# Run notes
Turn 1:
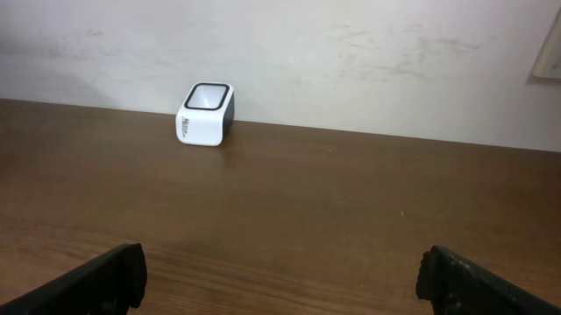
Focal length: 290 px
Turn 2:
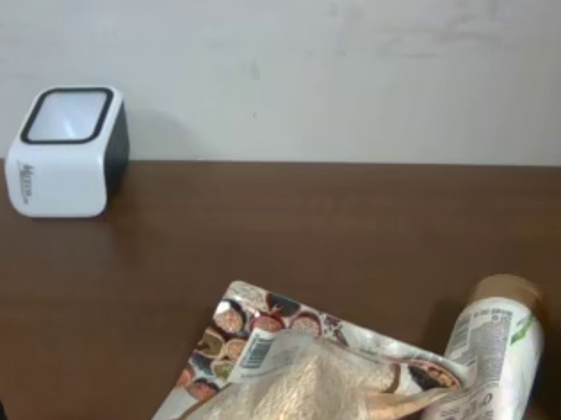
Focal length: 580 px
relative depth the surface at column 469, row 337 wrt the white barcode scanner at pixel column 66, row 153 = -200 mm.
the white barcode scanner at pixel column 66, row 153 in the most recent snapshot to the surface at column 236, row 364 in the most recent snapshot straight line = 282 mm.
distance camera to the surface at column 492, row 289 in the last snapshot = 335 mm.
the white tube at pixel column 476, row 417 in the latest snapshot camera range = 259 mm.
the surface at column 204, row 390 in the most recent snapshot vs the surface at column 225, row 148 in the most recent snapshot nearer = The surface at column 204, row 390 in the most recent snapshot.
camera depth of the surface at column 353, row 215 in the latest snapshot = 520 mm.
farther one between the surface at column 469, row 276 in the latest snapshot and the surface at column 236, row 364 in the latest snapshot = The surface at column 469, row 276 in the latest snapshot.
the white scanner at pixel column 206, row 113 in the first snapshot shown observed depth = 520 mm.
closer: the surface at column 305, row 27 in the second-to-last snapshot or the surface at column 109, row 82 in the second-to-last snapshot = The surface at column 305, row 27 in the second-to-last snapshot.
